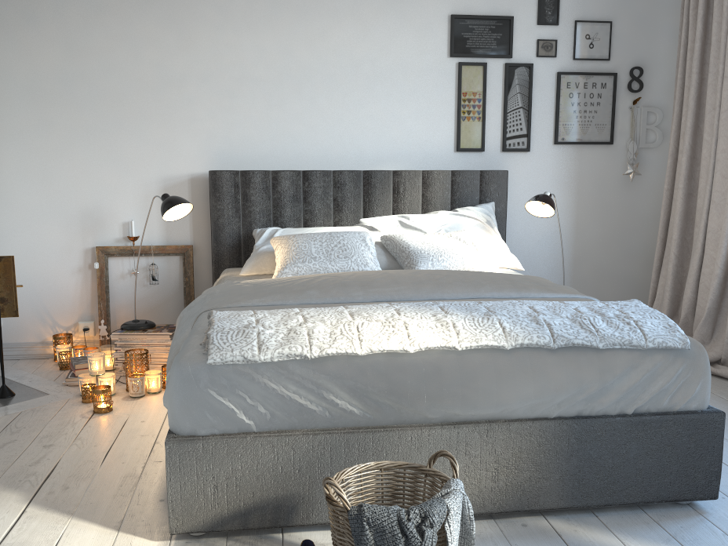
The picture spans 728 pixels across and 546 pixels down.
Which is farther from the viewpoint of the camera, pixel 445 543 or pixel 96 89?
pixel 96 89

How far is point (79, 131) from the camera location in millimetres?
3795

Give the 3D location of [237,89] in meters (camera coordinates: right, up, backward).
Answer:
(-0.70, 1.02, -3.88)

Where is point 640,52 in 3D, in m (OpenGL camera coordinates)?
(1.64, 1.30, -4.17)

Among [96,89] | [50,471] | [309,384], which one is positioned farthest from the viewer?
[96,89]

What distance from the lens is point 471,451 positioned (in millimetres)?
1994

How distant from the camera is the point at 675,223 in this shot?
383 cm

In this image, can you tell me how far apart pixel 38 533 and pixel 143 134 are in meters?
2.42

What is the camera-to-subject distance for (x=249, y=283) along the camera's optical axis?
294cm

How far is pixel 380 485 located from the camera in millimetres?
1775

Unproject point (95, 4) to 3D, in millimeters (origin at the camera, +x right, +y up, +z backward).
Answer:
(-1432, 1431, -3719)

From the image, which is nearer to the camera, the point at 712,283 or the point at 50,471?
the point at 50,471

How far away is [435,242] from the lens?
135 inches

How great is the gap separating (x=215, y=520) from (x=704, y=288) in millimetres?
2862

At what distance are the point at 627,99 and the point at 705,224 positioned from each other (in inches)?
38.5

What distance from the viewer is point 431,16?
397cm

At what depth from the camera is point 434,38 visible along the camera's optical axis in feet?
13.1

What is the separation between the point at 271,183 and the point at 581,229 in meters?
1.91

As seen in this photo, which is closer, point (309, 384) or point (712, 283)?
point (309, 384)

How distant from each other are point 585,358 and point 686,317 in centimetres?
208

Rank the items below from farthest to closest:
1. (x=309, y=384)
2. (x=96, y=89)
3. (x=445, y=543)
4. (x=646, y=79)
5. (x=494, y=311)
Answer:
(x=646, y=79)
(x=96, y=89)
(x=494, y=311)
(x=309, y=384)
(x=445, y=543)

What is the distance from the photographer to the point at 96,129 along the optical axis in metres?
3.80

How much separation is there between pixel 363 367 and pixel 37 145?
2733 mm
